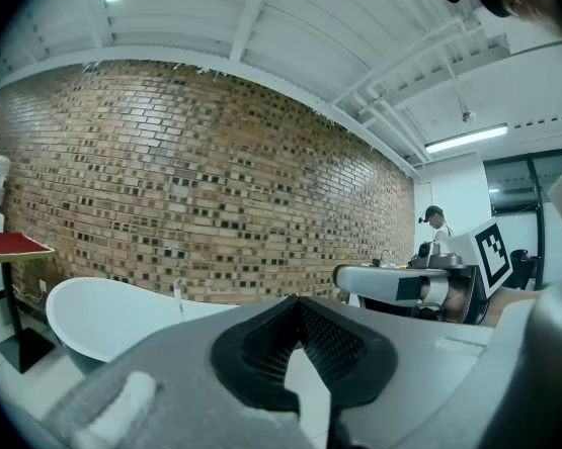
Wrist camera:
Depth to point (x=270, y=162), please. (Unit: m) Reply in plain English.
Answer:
Along the camera's viewing axis, point (x=270, y=162) is 1.191 metres out.
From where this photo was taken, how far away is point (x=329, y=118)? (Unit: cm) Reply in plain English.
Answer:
Point (x=329, y=118) appears at a camera distance of 148.2 centimetres.
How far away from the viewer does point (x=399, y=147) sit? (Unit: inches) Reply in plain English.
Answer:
Along the camera's viewing axis, point (x=399, y=147) is 81.9 inches out.
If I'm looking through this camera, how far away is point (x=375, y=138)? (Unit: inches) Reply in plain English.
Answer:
From the lens, point (x=375, y=138) is about 64.6 inches away.
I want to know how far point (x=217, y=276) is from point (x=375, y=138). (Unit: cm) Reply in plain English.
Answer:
Point (x=217, y=276) and point (x=375, y=138) are 235.7 centimetres apart.
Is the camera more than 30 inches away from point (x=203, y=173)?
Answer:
Yes
